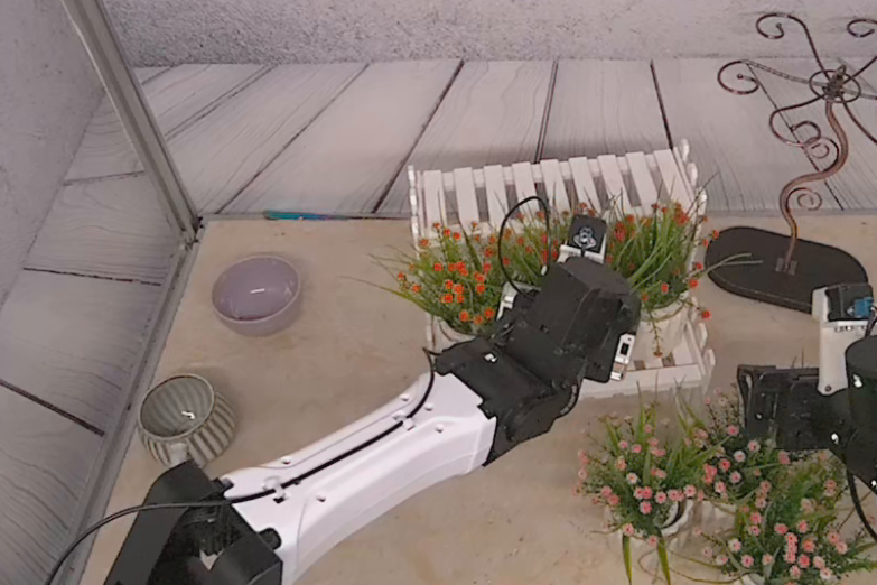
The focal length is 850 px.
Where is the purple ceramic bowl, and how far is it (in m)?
(252, 294), 1.103 m
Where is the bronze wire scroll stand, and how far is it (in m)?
(837, 89), 0.923 m
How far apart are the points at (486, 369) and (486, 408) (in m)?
0.04
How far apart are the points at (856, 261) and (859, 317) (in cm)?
49.9
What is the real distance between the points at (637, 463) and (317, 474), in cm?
39.7
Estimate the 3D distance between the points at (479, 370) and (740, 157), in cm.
71.3
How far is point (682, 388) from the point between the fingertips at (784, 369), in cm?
10.0
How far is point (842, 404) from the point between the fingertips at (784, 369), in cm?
12.6
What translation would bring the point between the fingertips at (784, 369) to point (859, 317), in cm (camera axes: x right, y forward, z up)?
2.5, -12.6, 5.6
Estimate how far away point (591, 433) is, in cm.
87.6
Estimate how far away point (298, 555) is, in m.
0.47
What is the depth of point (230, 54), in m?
1.07
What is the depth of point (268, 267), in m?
1.08
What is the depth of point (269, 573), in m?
0.44
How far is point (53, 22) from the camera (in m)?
0.96
